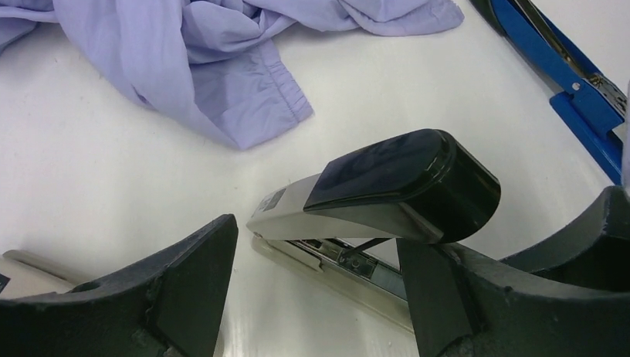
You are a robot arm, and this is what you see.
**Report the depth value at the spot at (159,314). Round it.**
0.08 m

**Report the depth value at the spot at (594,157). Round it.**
0.25 m

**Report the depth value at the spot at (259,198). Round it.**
0.24 m

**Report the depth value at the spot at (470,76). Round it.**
0.28 m

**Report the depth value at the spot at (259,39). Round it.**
0.26 m

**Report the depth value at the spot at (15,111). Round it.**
0.26 m

